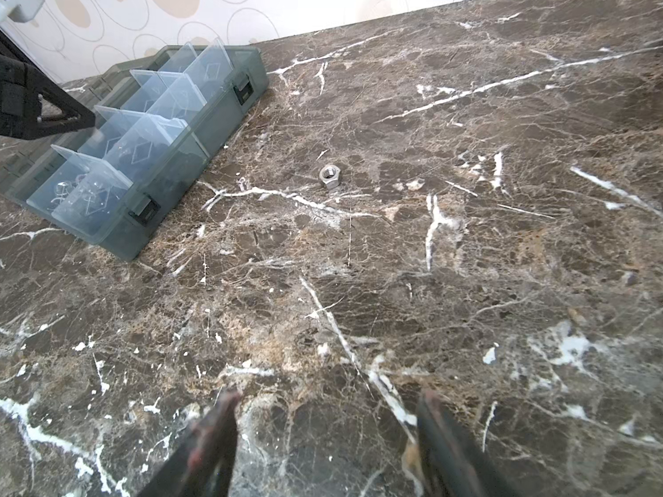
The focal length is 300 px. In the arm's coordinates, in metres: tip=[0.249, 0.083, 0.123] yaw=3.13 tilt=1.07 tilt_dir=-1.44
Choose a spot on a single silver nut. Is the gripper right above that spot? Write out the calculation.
Single silver nut: pixel (329, 176)
Where the gripper would land: (372, 435)
Gap right in the picture ~ -0.026 m
Gap up in the picture ~ 0.216 m
Picture right, in the arm's axes = (cos(yaw), sin(yaw)) = (cos(3.13), sin(3.13)) = (-1.000, 0.012)
Picture up, in the arm's axes = (-sin(yaw), cos(yaw)) = (-0.012, -1.000)
Move = gap right * picture right + gap up * picture up = -0.026 * (-1.000, 0.012) + 0.216 * (-0.012, -1.000) = (0.023, -0.216) m
Goal = tip + move = (0.249, 0.083) + (0.023, -0.216) = (0.272, -0.133) m
Distance to move = sqrt(0.023**2 + (-0.216)**2) = 0.217 m
Lined up (within 0.02 m)? 0.217 >= 0.02, so no
